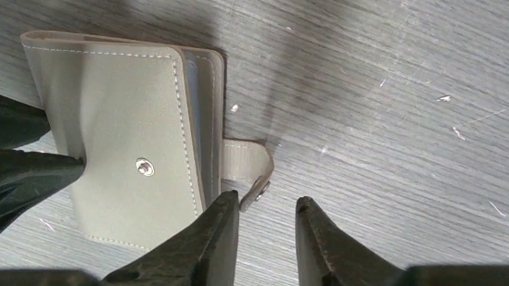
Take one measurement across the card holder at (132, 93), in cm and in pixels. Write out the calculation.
Actual span ~ 7.9 cm
Opposite edges: (59, 150), (223, 99)
Span in pixels = sqrt((223 - 59)**2 + (150 - 99)**2) = 172 px
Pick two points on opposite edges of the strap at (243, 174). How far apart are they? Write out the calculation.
Actual span ~ 2.3 cm
Opposite edges: (221, 173), (269, 177)
Span in pixels = sqrt((269 - 221)**2 + (177 - 173)**2) = 48 px
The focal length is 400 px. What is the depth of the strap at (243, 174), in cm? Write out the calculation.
Distance = focal length * actual span / span in pixels = 400 * 2.3 / 48 = 19.2 cm
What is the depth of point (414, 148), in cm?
17.5
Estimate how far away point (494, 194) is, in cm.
18.3
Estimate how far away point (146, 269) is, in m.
0.08
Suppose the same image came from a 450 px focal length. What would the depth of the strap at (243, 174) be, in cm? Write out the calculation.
Distance = focal length * actual span / span in pixels = 450 * 2.3 / 48 = 21.6 cm
